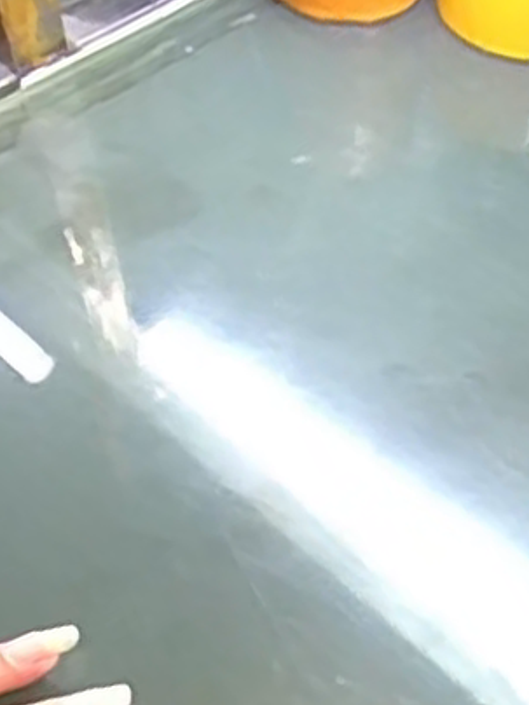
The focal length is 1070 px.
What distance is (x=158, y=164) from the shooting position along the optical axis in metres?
0.474

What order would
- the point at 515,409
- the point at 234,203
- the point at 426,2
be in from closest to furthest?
the point at 515,409
the point at 234,203
the point at 426,2

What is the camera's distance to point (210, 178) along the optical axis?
1.546 ft

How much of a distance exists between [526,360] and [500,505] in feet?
0.208

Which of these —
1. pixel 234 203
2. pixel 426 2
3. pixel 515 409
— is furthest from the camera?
pixel 426 2

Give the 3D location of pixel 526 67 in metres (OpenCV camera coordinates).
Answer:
(0.126, -0.137, 0.515)

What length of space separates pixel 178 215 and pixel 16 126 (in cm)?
9.2

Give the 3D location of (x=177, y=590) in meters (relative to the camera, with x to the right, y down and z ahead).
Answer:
(-0.028, 0.077, 0.348)

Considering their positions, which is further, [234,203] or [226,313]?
[234,203]

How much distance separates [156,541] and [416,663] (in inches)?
3.73

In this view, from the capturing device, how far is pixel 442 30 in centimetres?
53.1

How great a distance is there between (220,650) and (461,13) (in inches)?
13.18

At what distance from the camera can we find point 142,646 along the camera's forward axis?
336 millimetres

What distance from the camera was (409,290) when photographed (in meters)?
0.425

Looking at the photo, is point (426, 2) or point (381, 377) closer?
point (381, 377)

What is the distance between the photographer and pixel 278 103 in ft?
1.633

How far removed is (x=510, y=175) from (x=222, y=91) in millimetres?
139

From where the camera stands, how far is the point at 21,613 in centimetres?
34.7

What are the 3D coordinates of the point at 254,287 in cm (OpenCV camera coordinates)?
(-0.4, -2.5, 42.7)

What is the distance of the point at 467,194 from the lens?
46.1 cm

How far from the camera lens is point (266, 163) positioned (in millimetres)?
475

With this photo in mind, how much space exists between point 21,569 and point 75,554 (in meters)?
0.018
